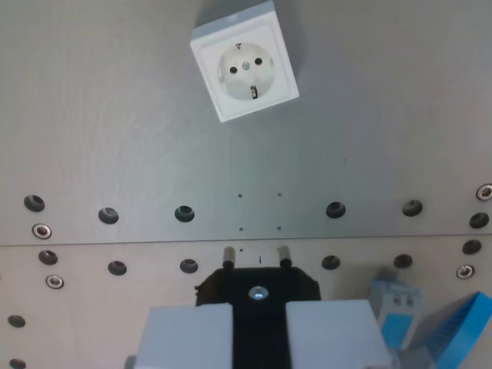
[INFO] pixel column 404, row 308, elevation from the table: 4 cm
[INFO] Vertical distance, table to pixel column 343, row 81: 0 cm
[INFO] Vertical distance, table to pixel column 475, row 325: 2 cm
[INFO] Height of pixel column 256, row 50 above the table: 4 cm
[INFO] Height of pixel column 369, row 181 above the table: 0 cm
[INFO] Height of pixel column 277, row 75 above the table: 5 cm
